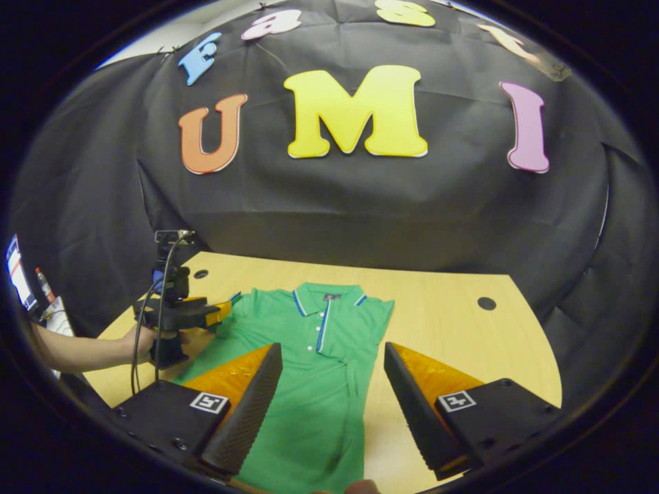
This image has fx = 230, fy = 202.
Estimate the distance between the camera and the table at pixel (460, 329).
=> about 378 mm
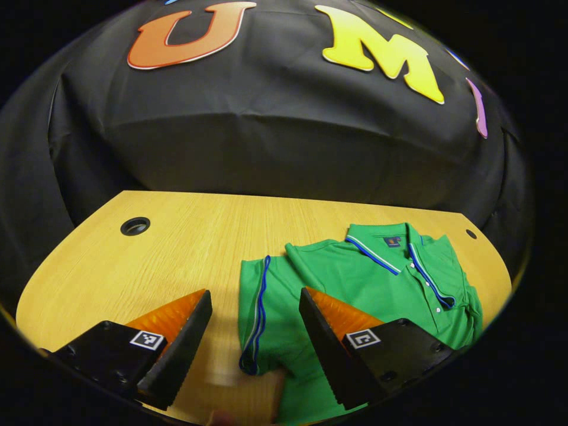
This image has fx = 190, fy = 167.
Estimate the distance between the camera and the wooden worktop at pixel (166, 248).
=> about 190 mm
